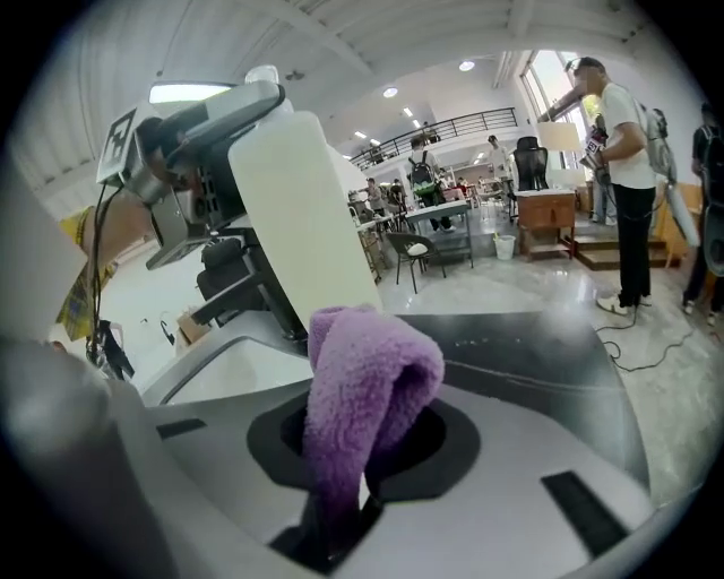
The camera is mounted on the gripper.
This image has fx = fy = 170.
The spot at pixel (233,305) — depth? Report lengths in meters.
0.995 m

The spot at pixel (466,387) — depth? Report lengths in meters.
0.122 m

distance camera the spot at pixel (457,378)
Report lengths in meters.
0.133 m

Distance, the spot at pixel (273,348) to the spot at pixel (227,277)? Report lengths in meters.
1.152 m

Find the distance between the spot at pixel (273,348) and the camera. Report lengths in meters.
0.276 m

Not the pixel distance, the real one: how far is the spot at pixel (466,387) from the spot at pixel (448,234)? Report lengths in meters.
2.333 m

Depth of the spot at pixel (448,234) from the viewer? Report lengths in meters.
2.062 m

